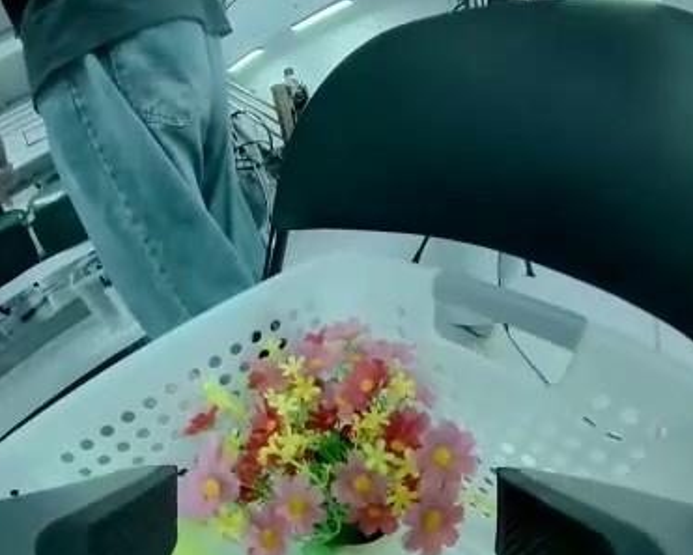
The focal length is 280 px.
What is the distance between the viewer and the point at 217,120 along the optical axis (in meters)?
0.461

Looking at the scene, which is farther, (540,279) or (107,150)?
(540,279)

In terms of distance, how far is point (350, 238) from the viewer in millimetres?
1959

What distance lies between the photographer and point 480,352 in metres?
0.913

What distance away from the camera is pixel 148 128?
33.3 cm

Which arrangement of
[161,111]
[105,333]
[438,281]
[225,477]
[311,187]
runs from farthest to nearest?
1. [105,333]
2. [161,111]
3. [311,187]
4. [438,281]
5. [225,477]

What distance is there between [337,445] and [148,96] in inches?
18.84

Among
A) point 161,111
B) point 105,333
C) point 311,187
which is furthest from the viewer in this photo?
point 105,333

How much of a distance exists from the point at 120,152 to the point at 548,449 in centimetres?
53.8

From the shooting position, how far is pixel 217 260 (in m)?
0.457

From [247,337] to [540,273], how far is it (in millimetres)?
1532

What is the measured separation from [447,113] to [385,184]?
0.221ft

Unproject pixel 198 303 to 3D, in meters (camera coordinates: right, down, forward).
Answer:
(-0.256, 0.039, 0.452)

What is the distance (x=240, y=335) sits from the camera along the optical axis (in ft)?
0.553

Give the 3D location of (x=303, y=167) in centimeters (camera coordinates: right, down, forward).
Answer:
(-4.1, -11.0, 27.7)

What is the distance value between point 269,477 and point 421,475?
0.241 ft

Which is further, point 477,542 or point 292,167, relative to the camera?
point 292,167

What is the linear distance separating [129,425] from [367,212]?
22.8 centimetres

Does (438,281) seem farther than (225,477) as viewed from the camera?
Yes

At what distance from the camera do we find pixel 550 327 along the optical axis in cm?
11.4

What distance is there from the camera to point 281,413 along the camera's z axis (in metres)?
0.128

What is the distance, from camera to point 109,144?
30.5cm

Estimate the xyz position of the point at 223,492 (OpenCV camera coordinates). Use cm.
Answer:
(-5.8, 9.9, 10.1)
